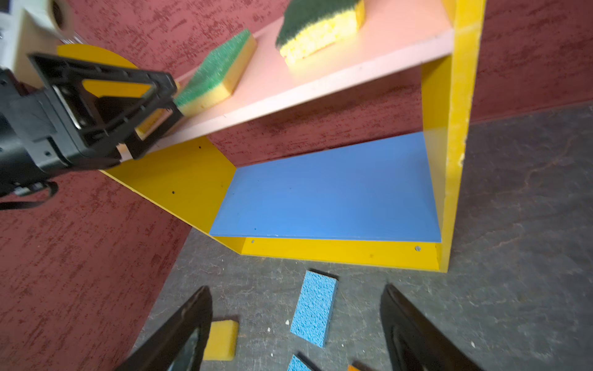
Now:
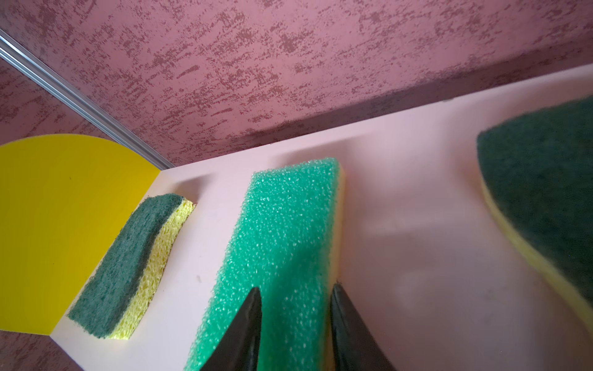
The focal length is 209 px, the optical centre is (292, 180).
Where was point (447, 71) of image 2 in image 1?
hidden
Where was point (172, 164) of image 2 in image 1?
hidden
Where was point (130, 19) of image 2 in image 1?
out of view
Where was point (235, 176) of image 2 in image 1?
hidden
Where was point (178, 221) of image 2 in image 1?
hidden
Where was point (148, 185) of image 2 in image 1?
hidden
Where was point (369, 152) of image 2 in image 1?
[267, 32]
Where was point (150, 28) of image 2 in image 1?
out of view
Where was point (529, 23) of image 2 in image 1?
out of view
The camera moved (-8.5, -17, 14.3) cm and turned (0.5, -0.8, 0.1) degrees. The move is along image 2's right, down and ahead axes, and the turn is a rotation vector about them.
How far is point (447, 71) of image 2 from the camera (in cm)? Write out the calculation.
In image 1: hidden, so can't triangulate
Estimated depth ≈ 27.5 cm
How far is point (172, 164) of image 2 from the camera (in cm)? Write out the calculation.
In image 1: hidden, so can't triangulate
Estimated depth ≈ 68.3 cm
